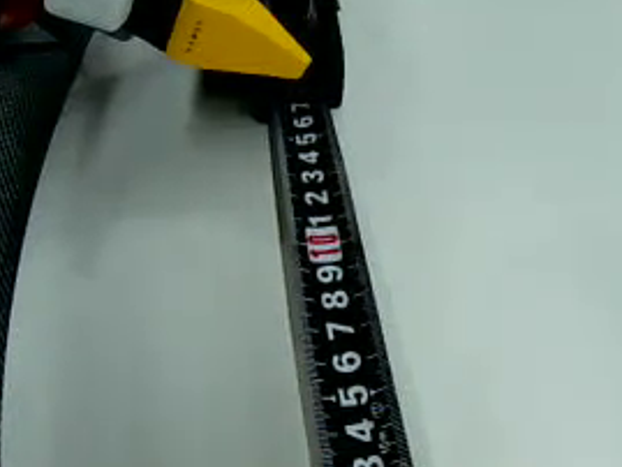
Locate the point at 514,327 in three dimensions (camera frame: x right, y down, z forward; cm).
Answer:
(6.4, 2.9, 14.3)

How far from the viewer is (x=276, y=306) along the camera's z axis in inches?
6.40

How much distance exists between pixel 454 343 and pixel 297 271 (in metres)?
0.053

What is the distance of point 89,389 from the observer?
160 millimetres

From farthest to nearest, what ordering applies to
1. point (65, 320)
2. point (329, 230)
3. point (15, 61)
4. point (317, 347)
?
point (15, 61), point (65, 320), point (329, 230), point (317, 347)

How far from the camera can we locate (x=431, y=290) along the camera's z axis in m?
0.155

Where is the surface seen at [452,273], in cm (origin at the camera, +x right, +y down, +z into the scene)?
(4.6, 1.3, 15.7)

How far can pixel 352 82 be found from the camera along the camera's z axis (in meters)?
0.215

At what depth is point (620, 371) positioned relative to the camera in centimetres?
12.8

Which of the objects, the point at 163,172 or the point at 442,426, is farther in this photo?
the point at 163,172

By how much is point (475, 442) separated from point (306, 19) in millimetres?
163

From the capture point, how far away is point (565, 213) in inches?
6.35

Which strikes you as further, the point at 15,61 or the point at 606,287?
the point at 15,61

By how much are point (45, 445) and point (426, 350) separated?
143 millimetres

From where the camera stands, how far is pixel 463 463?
0.125m

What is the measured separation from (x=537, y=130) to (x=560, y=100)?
0.080ft

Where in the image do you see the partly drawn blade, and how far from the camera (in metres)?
(338,343), 0.126 metres

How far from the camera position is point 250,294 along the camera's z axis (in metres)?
0.167
